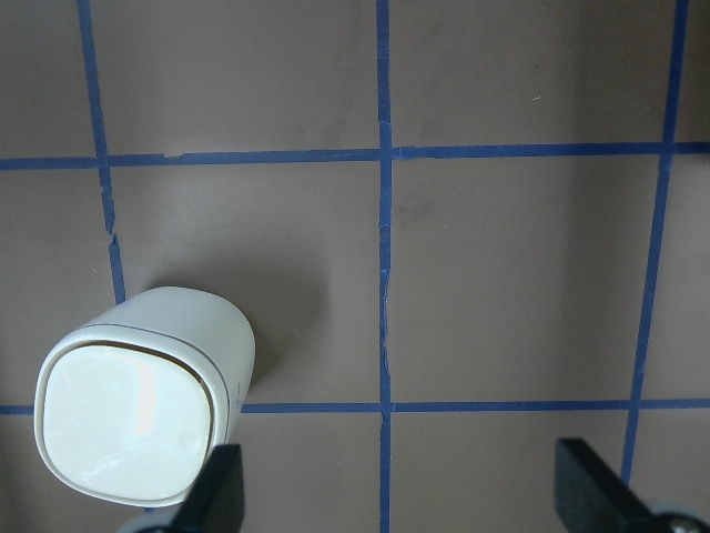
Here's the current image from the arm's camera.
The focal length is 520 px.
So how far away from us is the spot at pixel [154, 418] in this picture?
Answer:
about 34.8 cm
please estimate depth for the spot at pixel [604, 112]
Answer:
about 42.0 cm
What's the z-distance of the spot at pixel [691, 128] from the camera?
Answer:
about 42.1 cm
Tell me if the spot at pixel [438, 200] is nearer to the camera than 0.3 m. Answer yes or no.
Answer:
no
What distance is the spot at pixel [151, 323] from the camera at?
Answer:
about 36.0 cm
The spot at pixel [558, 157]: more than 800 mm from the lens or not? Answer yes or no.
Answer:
no
